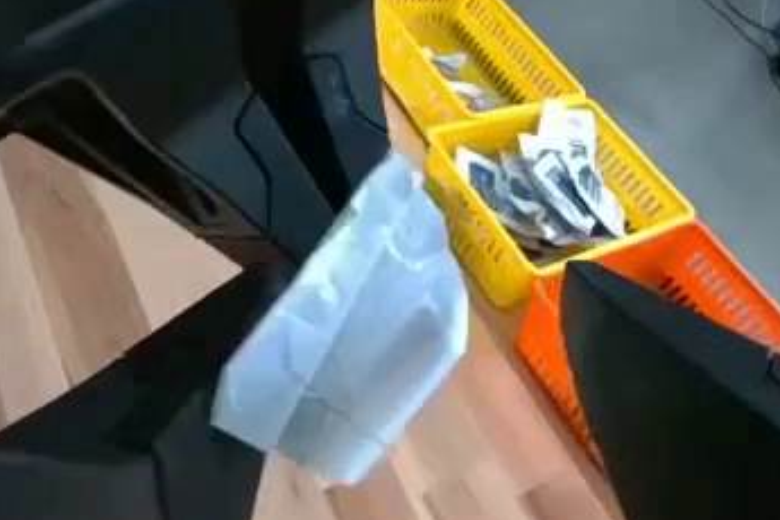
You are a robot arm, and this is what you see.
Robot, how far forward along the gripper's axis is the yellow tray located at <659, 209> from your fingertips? The yellow tray located at <659, 209>: 34.6 centimetres.
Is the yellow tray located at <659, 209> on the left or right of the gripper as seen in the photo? I'm going with right.
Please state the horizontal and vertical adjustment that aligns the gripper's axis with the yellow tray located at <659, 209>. It's 18.7 centimetres to the right and 14.1 centimetres down in the gripper's frame.
